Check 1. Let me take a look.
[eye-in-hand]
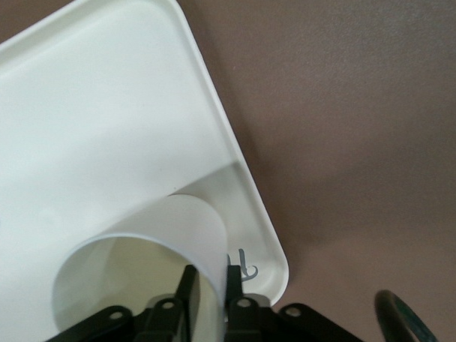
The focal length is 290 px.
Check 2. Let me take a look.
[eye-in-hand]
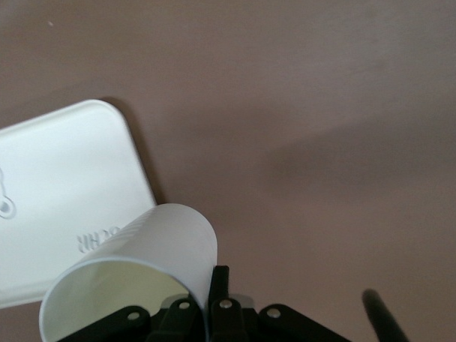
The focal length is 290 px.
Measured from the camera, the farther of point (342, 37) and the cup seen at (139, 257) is point (342, 37).
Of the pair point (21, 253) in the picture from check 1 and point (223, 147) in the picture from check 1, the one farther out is point (21, 253) in the picture from check 1.
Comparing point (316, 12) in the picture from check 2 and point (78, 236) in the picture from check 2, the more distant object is point (78, 236) in the picture from check 2.
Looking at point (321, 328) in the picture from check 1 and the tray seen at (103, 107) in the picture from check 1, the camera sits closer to point (321, 328) in the picture from check 1.
